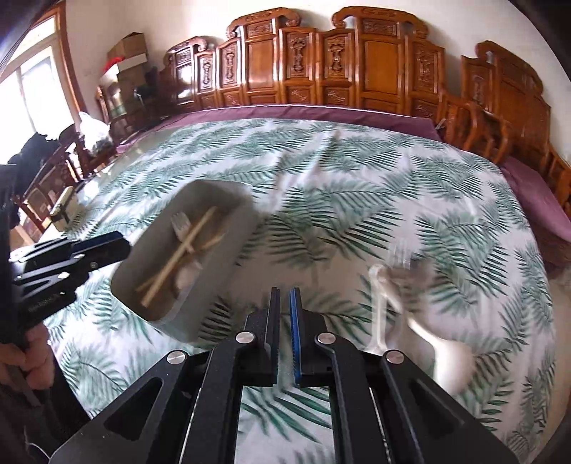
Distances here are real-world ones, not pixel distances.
<question>Work out how far pixel (183, 329) is from pixel (123, 285). Tell me briefly.</question>
<answer>My estimate is 109 millimeters.</answer>
<question>Can you tell me whether pixel (357, 358) or pixel (183, 329) is closer to the camera? Tell me briefly.</question>
<answer>Pixel (357, 358), I think.</answer>
<question>Say the depth of pixel (226, 200). Tell me briefly.</question>
<answer>315 millimeters, roughly.</answer>
<question>From the camera's viewpoint, is pixel (399, 353) closer in than pixel (123, 285)? Reply YES or NO.</question>
<answer>YES</answer>
<question>I'm wondering how far pixel (357, 358) is from pixel (312, 134). Tell me briefly.</question>
<answer>It comes to 522 millimeters.</answer>
<question>Camera distance of pixel (312, 134)? Tell me briefly.</question>
<answer>Roughly 490 millimeters.</answer>
